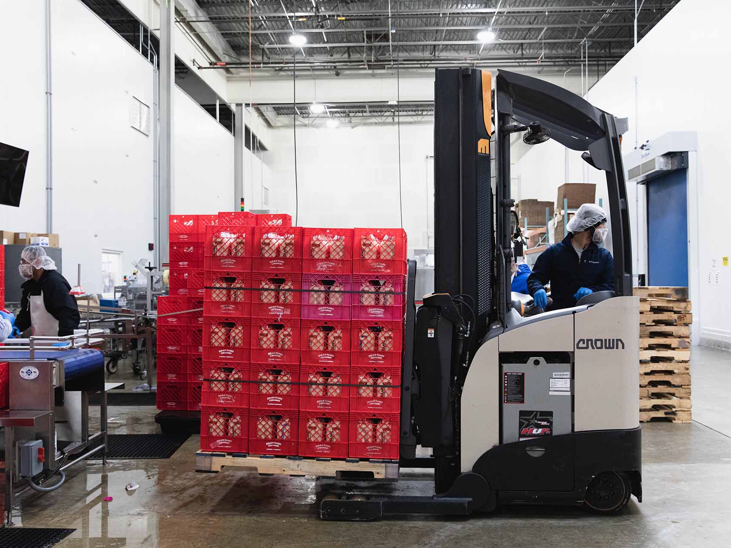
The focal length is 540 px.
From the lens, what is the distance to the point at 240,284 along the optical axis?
4038 mm

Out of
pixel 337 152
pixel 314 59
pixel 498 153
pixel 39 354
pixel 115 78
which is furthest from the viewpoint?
pixel 337 152

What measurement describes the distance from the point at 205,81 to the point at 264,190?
6.13 meters

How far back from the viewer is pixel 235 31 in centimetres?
1739

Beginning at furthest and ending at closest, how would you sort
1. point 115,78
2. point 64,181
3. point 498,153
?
point 115,78
point 64,181
point 498,153

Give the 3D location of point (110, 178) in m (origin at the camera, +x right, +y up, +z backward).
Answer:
(-6.20, 2.32, -13.26)

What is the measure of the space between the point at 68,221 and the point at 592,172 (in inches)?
572

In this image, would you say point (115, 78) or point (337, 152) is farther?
point (337, 152)

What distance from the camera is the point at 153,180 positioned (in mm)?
15752

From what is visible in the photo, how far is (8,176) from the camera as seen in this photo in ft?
28.9

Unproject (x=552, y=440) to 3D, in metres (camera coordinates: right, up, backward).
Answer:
(1.30, -1.16, -3.74)

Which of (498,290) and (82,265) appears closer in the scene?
(498,290)

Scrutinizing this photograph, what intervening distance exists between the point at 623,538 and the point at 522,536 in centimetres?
65

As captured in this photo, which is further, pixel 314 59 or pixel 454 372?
pixel 314 59

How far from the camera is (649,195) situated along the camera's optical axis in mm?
14171

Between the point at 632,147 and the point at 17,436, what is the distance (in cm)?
1569

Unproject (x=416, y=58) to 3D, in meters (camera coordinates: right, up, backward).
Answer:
(1.77, 7.53, -18.93)

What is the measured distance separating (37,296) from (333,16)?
13693 millimetres

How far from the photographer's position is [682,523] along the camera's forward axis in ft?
12.2

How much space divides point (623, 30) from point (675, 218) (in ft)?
28.7

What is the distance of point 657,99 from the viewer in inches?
537

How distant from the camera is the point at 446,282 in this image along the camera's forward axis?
3.92 m

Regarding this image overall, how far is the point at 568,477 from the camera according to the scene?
12.3 ft
